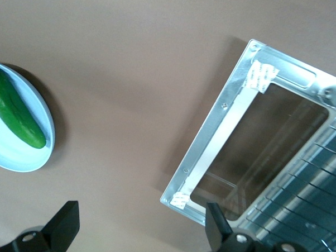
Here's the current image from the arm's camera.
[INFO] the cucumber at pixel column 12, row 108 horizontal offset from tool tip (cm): left 24.9
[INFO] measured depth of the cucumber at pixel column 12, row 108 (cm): 37.3
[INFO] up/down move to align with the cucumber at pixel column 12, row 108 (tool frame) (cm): up 5.9
